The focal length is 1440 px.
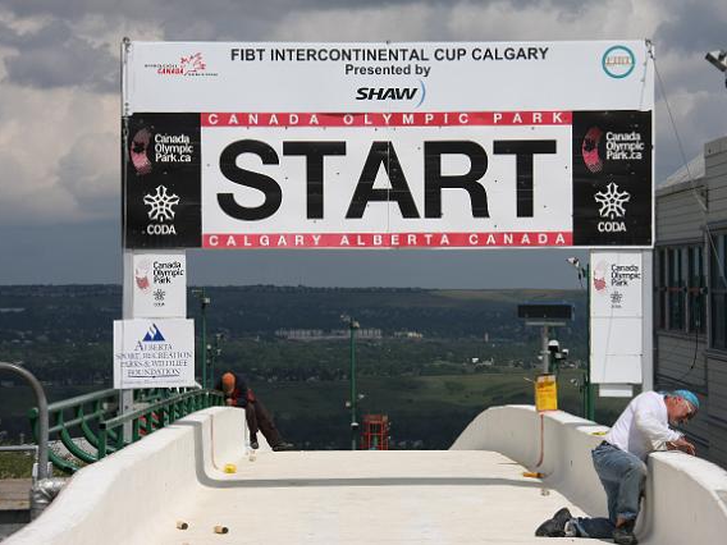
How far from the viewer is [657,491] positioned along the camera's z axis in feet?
38.8

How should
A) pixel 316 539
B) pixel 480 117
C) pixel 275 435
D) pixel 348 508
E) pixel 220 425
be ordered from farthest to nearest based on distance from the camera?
pixel 275 435, pixel 220 425, pixel 480 117, pixel 348 508, pixel 316 539

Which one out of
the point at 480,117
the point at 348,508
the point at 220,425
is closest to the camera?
the point at 348,508

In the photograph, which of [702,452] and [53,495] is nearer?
[53,495]

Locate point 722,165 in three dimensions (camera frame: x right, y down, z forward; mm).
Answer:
(7339, -2185, 29386)

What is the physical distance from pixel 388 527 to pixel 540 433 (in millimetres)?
6286

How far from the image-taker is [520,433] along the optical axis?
21.1m

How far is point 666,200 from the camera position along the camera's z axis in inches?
1382

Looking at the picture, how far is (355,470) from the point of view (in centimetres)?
1932

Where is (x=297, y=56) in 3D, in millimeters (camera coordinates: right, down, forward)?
(-772, -2527, 16901)

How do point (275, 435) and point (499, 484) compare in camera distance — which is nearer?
point (499, 484)

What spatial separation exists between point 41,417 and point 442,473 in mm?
6567

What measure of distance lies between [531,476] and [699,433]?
1418cm

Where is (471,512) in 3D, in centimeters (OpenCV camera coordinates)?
(106, 235, 1411)

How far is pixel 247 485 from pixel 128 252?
308 cm

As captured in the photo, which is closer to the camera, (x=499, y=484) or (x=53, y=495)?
(x=53, y=495)

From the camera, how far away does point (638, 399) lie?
12.3 m

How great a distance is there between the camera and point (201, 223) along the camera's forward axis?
17.0 m

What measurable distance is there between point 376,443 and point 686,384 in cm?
2921

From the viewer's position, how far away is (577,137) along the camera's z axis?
17.0 m

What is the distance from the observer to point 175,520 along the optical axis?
1335cm

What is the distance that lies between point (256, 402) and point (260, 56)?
1055 centimetres

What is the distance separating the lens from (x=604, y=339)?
16921 mm
